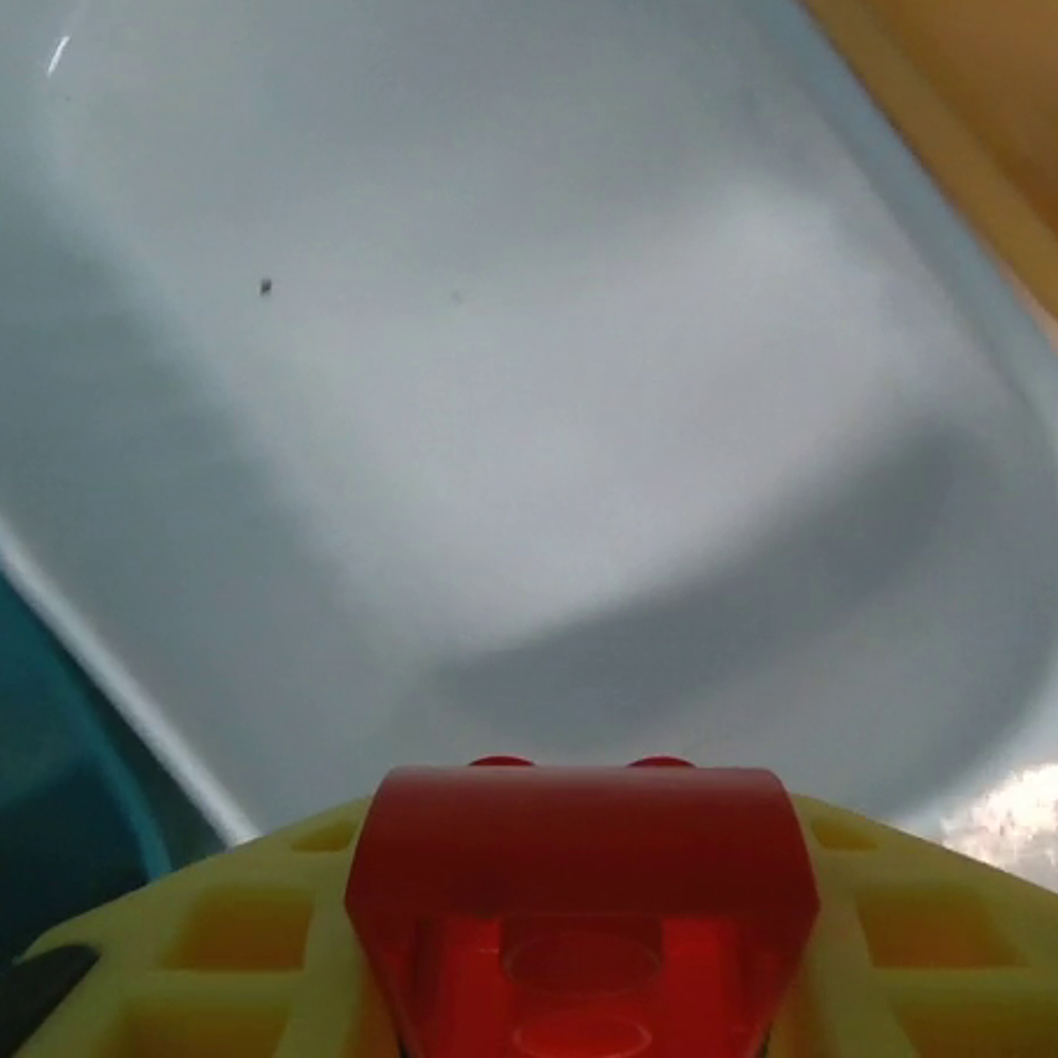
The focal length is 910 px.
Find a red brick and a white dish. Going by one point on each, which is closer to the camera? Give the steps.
Red brick: at (574, 899), depth ≈ 5.7 cm
White dish: at (523, 316), depth ≈ 19.8 cm
Comparison: 5.7 < 19.8
Closer to the camera: red brick
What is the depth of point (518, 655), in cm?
21.9
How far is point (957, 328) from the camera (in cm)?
16.9
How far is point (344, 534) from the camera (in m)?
0.23
